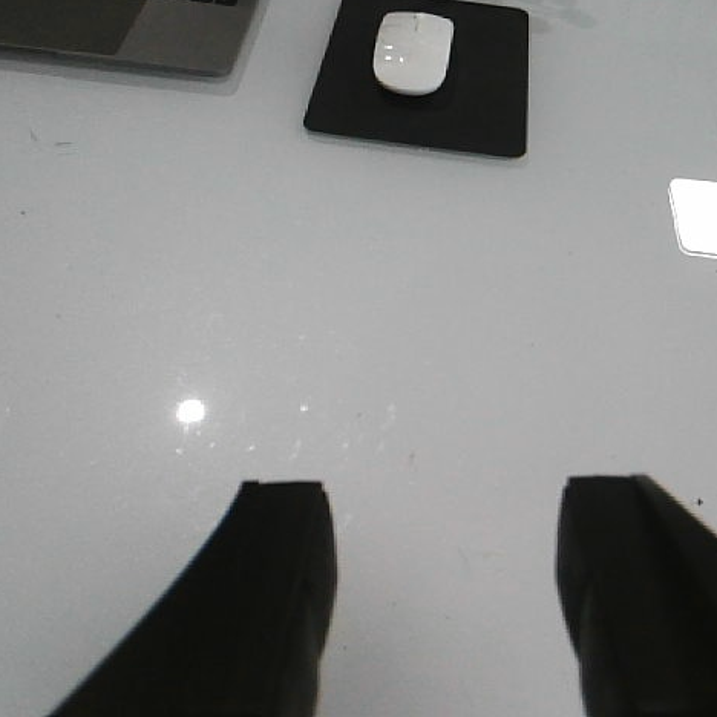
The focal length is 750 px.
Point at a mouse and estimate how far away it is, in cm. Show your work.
Position in the image: (411, 54)
Endpoints: (376, 47), (448, 60)
Size in pixels = sqrt((448 - 376)^2 + (60 - 47)^2) = 73 px
True size: about 5.6 cm
Distance = focal length * true size / size in pixels = 750 * 5.6 / 73 = 57.5 cm
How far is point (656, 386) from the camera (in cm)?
43.2
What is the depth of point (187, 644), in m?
0.078
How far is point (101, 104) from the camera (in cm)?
54.0
